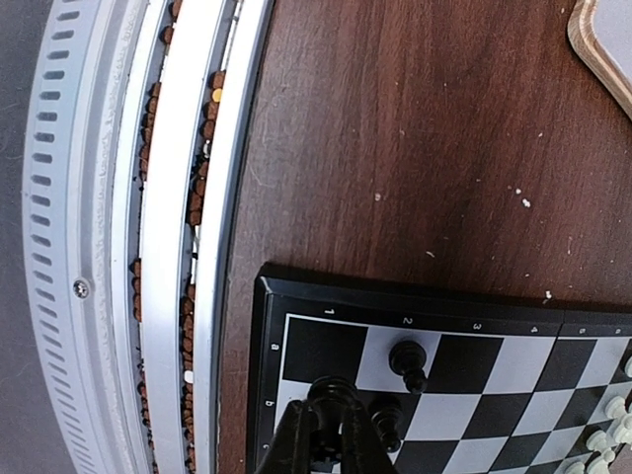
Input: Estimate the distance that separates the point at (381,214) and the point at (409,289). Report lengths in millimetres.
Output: around 33 millimetres
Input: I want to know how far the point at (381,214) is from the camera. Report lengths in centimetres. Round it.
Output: around 14 centimetres
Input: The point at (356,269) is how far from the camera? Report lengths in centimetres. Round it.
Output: around 14 centimetres
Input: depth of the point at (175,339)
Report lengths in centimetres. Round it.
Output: around 15 centimetres
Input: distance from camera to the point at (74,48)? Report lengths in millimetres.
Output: around 118 millimetres
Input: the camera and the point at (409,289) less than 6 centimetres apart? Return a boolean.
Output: false
